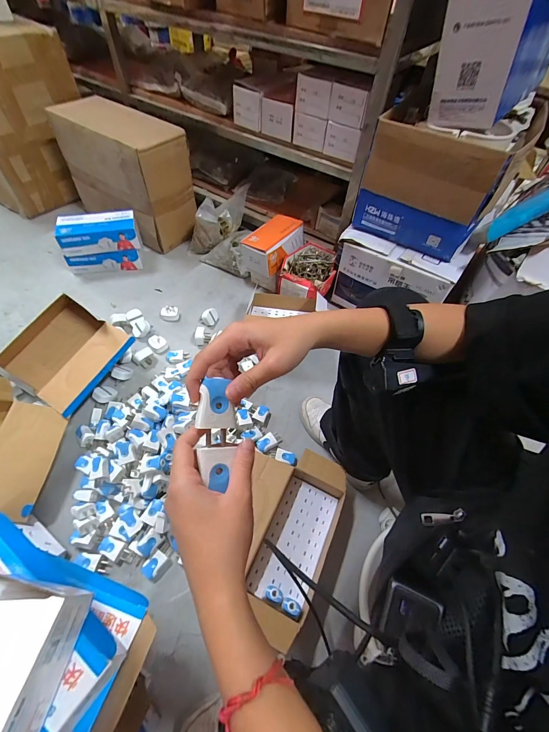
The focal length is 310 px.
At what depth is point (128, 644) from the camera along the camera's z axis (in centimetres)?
35.4

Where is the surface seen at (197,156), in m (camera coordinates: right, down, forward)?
(-0.262, -0.715, 1.049)

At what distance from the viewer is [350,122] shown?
2.283ft

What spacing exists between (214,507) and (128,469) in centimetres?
49.4

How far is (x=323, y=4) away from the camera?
558 mm

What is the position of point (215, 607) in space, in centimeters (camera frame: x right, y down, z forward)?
(-3.5, 14.3, 18.2)

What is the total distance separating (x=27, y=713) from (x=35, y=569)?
13.3cm

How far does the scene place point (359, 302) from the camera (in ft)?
2.96

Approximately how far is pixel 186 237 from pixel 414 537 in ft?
3.79

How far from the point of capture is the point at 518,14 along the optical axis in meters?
0.44

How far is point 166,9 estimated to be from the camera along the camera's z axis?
0.73m

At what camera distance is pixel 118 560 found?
0.56 m

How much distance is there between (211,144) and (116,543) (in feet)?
3.69

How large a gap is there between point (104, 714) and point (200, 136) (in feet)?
4.14

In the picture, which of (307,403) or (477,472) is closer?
(477,472)

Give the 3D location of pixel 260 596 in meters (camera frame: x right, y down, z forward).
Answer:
(-0.024, 0.392, 0.522)

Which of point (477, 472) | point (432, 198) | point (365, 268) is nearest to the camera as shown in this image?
point (477, 472)

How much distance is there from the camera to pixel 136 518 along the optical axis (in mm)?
576

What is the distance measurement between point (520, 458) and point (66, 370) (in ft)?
2.67

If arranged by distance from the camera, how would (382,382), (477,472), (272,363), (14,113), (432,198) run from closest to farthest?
(272,363)
(382,382)
(477,472)
(432,198)
(14,113)

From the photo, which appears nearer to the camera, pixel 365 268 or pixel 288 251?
pixel 365 268

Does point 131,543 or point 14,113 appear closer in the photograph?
point 131,543

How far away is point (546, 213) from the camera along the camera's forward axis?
2.171 ft
